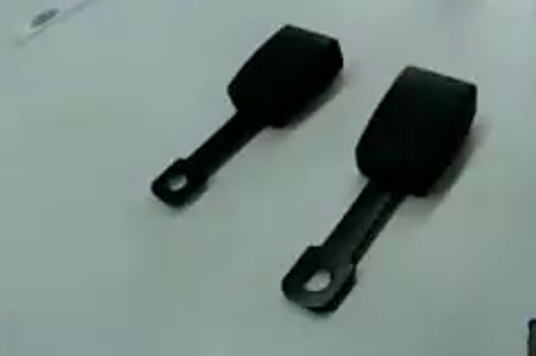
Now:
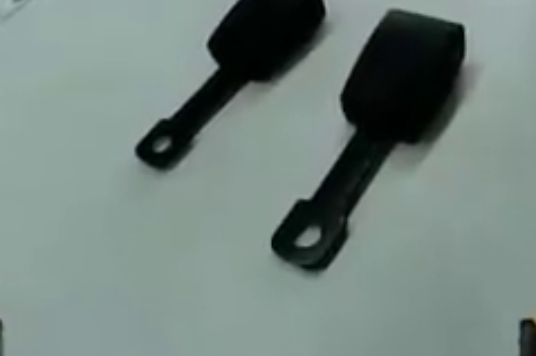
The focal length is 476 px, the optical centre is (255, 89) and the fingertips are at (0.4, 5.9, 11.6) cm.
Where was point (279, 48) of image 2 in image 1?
[296, 96]
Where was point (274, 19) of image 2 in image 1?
[293, 68]
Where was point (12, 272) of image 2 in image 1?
[13, 291]
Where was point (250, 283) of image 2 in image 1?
[256, 322]
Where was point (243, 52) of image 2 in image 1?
[261, 98]
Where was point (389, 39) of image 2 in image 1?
[404, 96]
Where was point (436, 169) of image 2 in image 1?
[443, 222]
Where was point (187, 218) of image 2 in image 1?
[197, 256]
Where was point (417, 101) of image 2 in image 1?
[429, 157]
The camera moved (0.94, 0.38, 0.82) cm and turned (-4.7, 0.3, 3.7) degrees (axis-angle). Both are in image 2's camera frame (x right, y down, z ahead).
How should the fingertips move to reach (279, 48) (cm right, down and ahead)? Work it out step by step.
Same point in image 1: (296, 96)
Lens distortion: small
With the camera's turn undone = (296, 96) rotated by (4.7, -0.3, -3.7) degrees = (293, 54)
Shift in x = 293 − 279 = 14 px
Pixels from centre = 293 − 255 = 38 px
Depth = (focal length × move right − pixels from centre × move ahead) / shift = (476 × 0.94 − 38 × 0.82) / 14 = (447.44 − 31.16) / 14 = 416.28 / 14 = 29.7 cm
Right of the camera = (x − centre x) × depth / focal length = (279 − 255) × 29.7 / 476 = 1.5 cm
Down from the camera = (y − centre y) × depth / focal length = (48 − 89) × 29.7 / 476 = -2.6 cm
From the fingertips = (right, down, depth) − fingertips = (1.5, -2.6, 29.7) − (0.4, 5.9, 11.6) = (1.1, -8.5, 18.1) cm
Between the fingers? no
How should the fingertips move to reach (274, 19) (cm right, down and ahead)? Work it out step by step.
Same point in image 1: (293, 68)
Lens distortion: small
With the camera's turn undone = (293, 68) rotated by (4.7, -0.3, -3.7) degrees = (288, 26)
Shift in x = 288 − 274 = 14 px
Pixels from centre = 288 − 255 = 33 px
Depth = (focal length × move right − pixels from centre × move ahead) / shift = (476 × 0.94 − 33 × 0.82) / 14 = (447.44 − 27.06) / 14 = 420.38 / 14 = 30.0 cm
Right of the camera = (x − centre x) × depth / focal length = (274 − 255) × 30.0 / 476 = 1.2 cm
Down from the camera = (y − centre y) × depth / focal length = (19 − 89) × 30.0 / 476 = -4.4 cm
From the fingertips = (right, down, depth) − fingertips = (1.2, -4.4, 30.0) − (0.4, 5.9, 11.6) = (0.8, -10.3, 18.4) cm
Between the fingers? no
